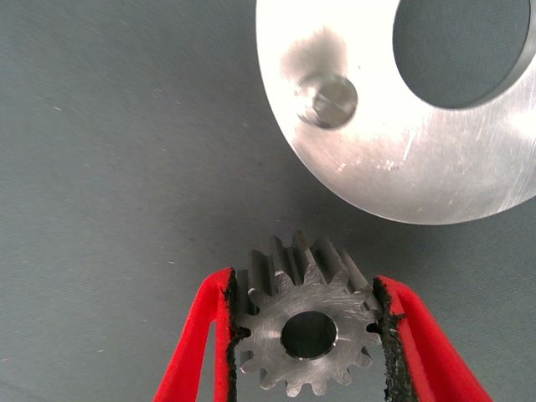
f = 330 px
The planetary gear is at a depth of 9.1 cm.
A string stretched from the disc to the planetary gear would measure 7.2 cm.
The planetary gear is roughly 3.7 cm across.
